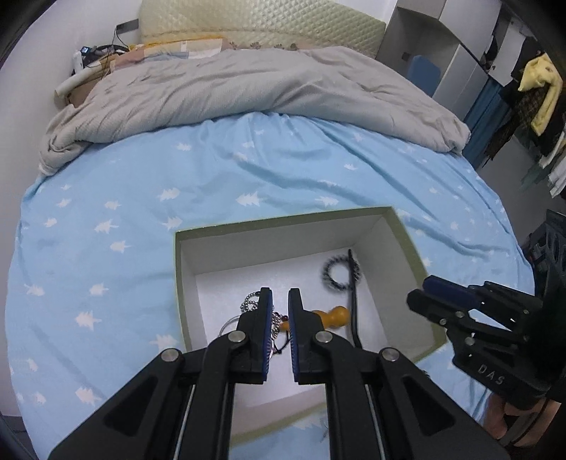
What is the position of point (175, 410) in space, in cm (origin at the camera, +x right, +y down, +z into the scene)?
(-3.0, 5.1, 4.4)

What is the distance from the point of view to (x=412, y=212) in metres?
0.406

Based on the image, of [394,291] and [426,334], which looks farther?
[394,291]

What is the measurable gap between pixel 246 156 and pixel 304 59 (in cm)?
78.5

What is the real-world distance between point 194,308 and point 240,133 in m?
0.363

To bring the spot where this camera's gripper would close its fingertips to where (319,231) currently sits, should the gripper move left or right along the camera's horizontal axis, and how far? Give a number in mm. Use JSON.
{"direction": "right", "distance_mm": 47}

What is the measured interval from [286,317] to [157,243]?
0.667ft

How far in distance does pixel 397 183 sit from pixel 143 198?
1.709 ft

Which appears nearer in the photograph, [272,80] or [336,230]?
[336,230]

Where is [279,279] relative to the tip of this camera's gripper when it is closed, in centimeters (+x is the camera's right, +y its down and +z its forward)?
(0.2, 1.9, 15.3)

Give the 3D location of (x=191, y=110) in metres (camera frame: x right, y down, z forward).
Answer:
(-0.196, -0.288, 0.404)

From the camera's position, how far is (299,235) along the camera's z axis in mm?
242

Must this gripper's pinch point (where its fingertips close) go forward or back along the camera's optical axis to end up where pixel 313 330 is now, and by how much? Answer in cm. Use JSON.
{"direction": "back", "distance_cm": 4.8}

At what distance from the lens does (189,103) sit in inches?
15.54

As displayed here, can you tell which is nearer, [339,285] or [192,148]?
[339,285]

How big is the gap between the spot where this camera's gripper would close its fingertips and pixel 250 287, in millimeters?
146

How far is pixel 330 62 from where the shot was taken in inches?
31.24

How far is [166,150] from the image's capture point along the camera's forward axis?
374 mm

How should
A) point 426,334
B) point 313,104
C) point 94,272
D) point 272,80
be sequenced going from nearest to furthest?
1. point 426,334
2. point 94,272
3. point 272,80
4. point 313,104

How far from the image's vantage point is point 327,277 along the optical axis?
0.295 meters

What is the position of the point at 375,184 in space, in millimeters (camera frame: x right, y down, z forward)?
(208, -115, 427)

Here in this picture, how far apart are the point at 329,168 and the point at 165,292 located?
365mm

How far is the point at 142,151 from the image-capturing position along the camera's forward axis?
36.4 cm

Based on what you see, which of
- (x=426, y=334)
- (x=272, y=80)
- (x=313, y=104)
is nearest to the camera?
(x=426, y=334)

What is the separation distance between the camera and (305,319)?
0.089 meters

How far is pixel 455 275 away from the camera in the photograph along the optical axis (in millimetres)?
351

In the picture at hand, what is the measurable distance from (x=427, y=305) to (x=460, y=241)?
435 millimetres
